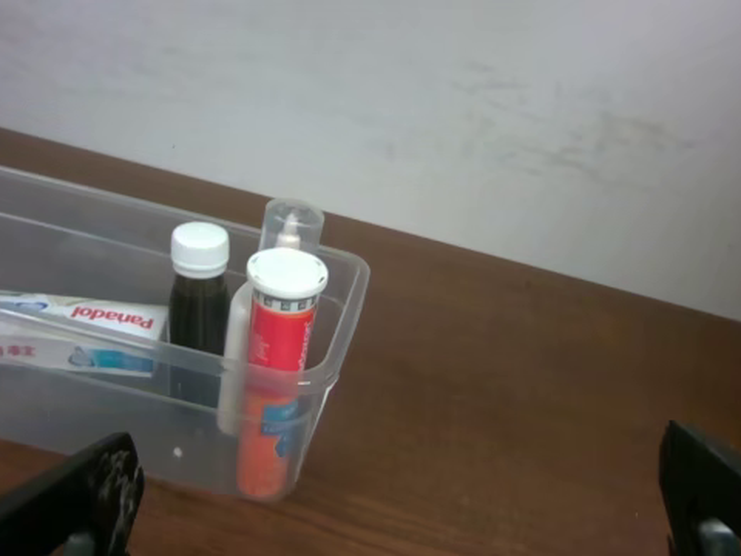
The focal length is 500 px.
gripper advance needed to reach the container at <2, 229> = 252 millimeters
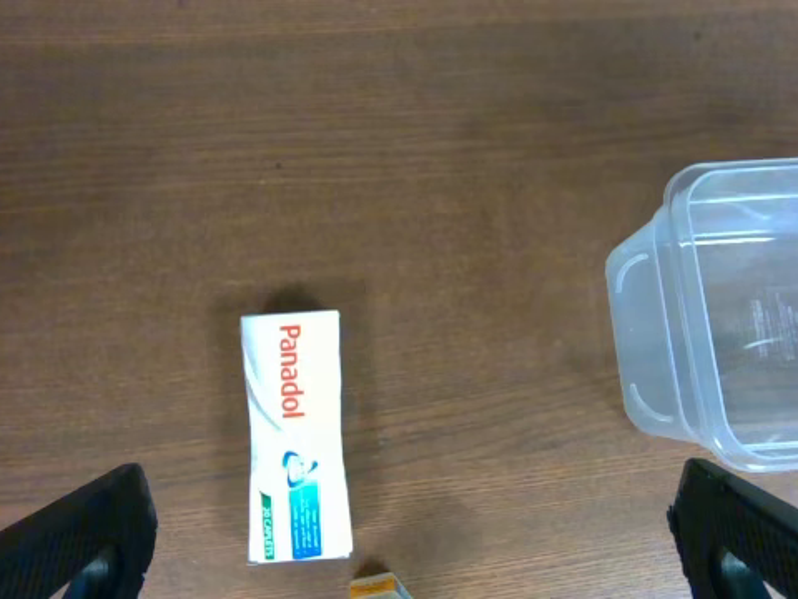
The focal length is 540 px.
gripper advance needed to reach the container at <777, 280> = 237 millimeters
